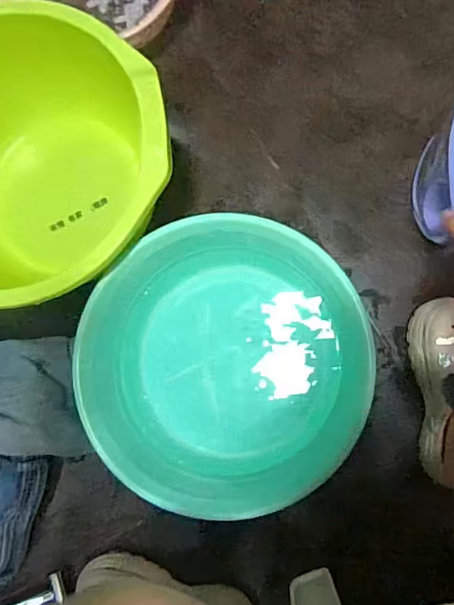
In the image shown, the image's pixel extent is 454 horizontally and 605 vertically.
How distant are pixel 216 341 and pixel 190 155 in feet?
1.012

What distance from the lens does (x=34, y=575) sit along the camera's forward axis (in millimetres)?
751

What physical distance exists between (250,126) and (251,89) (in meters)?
0.060

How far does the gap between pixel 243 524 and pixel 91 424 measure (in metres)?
0.313

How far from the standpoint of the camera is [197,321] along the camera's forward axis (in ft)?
2.434

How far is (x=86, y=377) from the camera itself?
661 mm

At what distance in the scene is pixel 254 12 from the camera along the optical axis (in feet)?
2.660

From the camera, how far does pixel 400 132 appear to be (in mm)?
748

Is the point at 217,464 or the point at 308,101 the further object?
the point at 308,101

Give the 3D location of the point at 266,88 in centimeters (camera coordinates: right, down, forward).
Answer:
(6.7, -34.6, 79.2)

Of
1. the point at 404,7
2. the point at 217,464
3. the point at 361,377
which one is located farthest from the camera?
the point at 404,7

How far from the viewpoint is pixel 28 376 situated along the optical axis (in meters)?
0.744

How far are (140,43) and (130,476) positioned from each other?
67.3cm

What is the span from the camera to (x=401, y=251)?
2.384 feet

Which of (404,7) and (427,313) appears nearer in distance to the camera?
(427,313)

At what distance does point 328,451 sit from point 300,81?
569 mm

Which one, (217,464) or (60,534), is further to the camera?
(60,534)

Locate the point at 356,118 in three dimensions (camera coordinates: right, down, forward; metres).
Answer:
(0.208, -0.289, 0.761)

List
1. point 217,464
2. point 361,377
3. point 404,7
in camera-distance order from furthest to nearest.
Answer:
point 404,7 → point 217,464 → point 361,377

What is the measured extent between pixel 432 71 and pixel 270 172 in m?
0.297

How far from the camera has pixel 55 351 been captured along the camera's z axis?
797 millimetres

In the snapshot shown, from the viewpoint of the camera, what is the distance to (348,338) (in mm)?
626

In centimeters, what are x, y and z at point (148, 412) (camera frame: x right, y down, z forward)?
(-10.9, 15.8, 70.1)
